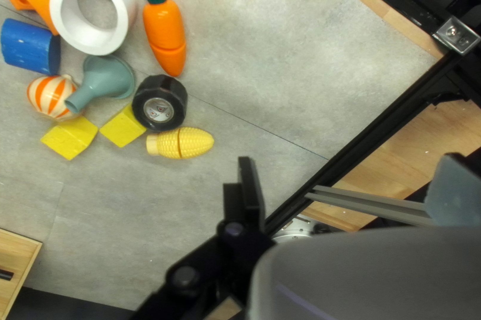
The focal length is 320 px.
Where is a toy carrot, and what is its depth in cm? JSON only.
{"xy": [161, 14], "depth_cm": 26.9}
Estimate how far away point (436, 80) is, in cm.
31.3
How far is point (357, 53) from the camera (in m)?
0.317
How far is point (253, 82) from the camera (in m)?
0.343
